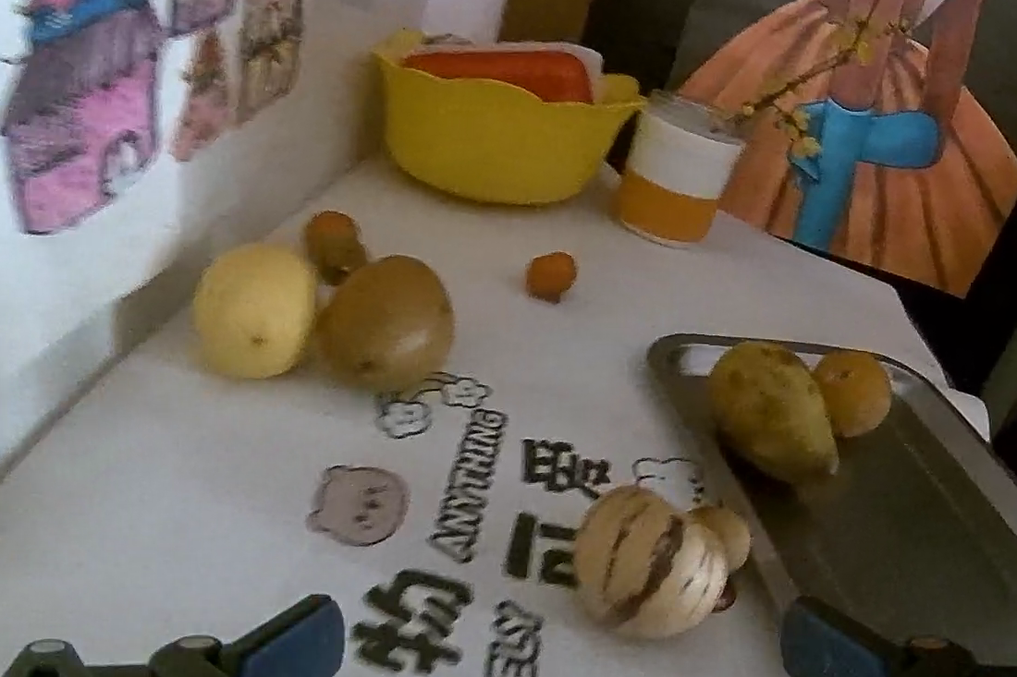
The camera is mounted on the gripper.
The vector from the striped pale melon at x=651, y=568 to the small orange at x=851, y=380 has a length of 191 millimetres.
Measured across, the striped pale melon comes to 48 millimetres.
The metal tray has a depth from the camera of 296 millimetres.
